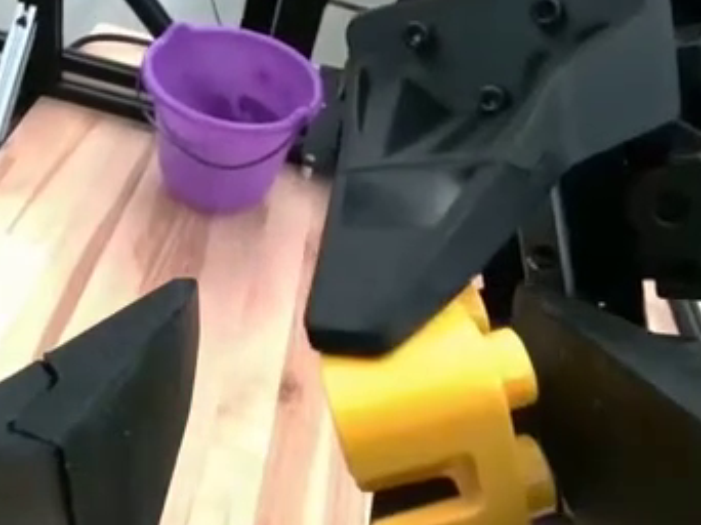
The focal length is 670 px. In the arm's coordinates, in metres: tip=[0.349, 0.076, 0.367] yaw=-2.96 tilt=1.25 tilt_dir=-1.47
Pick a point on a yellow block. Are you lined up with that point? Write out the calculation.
Yellow block: pixel (425, 398)
Spot straight below the gripper: (362, 308)
Offset right in the image ≈ 0.001 m
Offset up in the image ≈ -0.028 m
Image right, in the arm's axes = (cos(yaw), sin(yaw)) = (cos(-2.96), sin(-2.96)) = (-0.984, -0.181)
Image up, in the arm's axes = (-sin(yaw), cos(yaw)) = (0.181, -0.984)
Move = offset right · image right + offset up · image up = 0.001 · (-0.984, -0.181) + (-0.028) · (0.181, -0.984) = (-0.006, 0.027) m
Goal = tip + move = (0.349, 0.076) + (-0.006, 0.027) = (0.343, 0.103) m
Length of the move = √((-0.006)² + 0.027²) = 0.028 m
Lined up (within 0.02 m)? 0.028 ≥ 0.02, so no
